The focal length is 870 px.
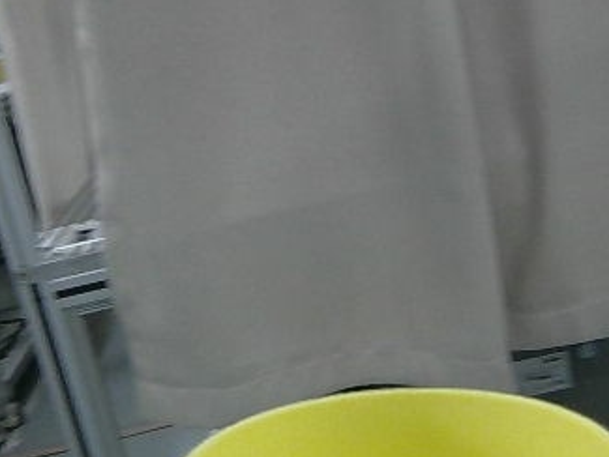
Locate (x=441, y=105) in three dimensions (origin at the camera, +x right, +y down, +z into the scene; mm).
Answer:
(90, -81, 566)

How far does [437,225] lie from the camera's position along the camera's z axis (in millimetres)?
589

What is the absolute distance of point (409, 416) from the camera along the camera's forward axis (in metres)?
0.160

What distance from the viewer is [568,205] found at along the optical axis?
600 millimetres

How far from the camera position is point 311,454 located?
6.28 inches

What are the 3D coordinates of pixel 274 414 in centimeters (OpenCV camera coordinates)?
(-0.5, 3.3, 15.7)

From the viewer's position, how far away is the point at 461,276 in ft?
1.923

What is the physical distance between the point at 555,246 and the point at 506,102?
0.362 ft

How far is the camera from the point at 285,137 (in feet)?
1.927

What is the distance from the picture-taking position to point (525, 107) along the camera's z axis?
22.68 inches

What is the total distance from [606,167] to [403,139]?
0.462ft

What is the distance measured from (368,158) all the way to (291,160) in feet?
0.174

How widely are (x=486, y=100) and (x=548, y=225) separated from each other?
10.2cm

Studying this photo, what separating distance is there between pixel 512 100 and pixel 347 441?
1.479 ft

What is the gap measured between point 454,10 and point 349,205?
148 millimetres

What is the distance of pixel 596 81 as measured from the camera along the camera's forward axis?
557 millimetres

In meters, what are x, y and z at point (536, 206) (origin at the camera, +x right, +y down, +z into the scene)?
(0.163, -0.015, 0.605)

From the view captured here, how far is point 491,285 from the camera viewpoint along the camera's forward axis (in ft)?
1.902
